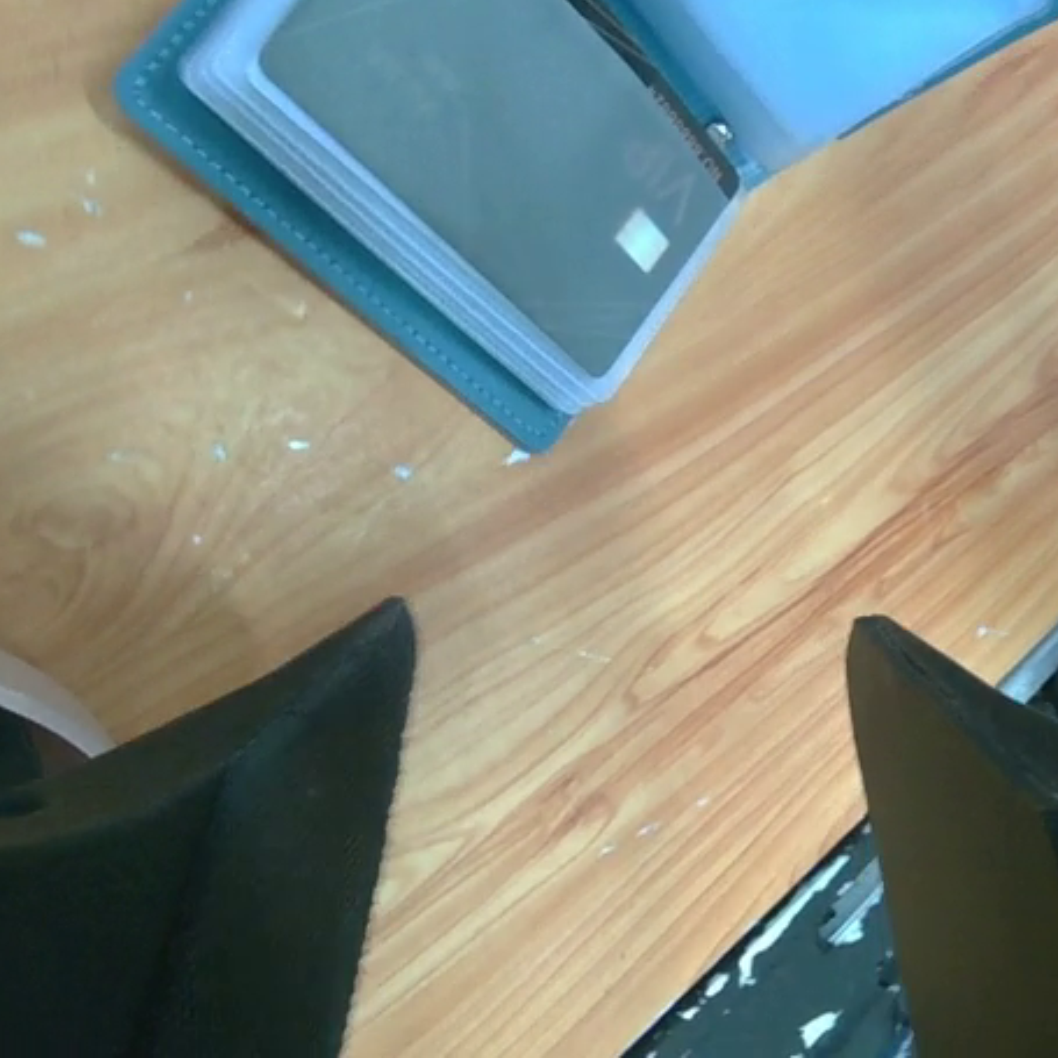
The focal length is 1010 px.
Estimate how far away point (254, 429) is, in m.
0.186
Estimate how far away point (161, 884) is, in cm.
7.4
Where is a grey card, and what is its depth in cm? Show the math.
Location: (461, 82)
Edge pixels: (423, 221), (596, 32)
Size in pixels = √((596 - 423)² + (221 - 32)²) = 256 px
Actual size ≈ 5.0 cm
Distance from the camera = focal length × actual size / size in pixels = 1010 × 5.0 / 256 = 19.7 cm
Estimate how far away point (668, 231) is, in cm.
20.8
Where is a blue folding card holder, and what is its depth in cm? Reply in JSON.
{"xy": [182, 126], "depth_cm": 16.9}
